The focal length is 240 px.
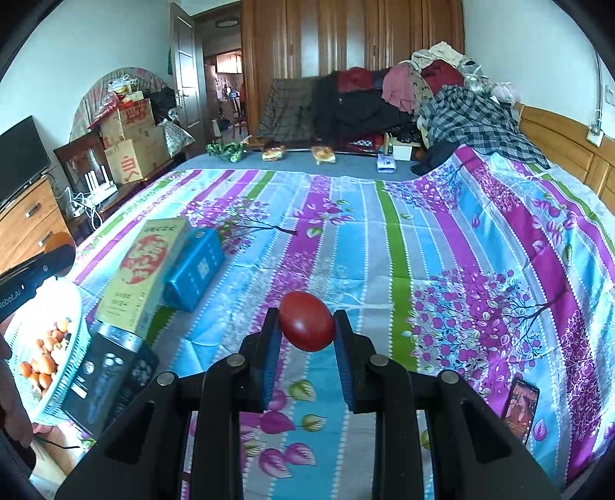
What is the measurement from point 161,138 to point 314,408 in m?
2.054

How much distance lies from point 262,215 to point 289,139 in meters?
1.316

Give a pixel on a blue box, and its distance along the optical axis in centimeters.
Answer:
(195,269), 41.7 centimeters

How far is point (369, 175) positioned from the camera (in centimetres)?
94.5

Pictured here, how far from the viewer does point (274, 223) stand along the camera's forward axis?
64.5 cm

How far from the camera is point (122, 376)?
0.219m

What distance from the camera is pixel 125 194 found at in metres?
1.179

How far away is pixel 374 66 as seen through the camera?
1.392 meters

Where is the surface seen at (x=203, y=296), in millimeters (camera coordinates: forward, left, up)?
(442, 209, -83)

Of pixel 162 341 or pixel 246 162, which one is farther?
pixel 246 162

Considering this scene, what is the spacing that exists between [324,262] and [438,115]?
0.945 meters

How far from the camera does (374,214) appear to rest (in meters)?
0.688

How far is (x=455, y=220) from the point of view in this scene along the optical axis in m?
0.658

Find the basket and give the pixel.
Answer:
(57, 307)

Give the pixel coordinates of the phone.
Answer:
[521,407]

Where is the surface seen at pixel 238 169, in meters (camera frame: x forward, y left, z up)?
(0.998, 0.311, 0.395)

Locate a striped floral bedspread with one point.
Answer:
[422, 246]

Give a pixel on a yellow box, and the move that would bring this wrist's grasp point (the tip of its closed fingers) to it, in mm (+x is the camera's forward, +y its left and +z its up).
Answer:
[142, 264], offset (214, 291, 21)

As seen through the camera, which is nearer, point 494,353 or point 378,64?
point 494,353

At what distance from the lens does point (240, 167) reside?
1.015m

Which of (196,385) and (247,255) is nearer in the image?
(196,385)

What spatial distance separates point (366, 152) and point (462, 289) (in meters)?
1.261
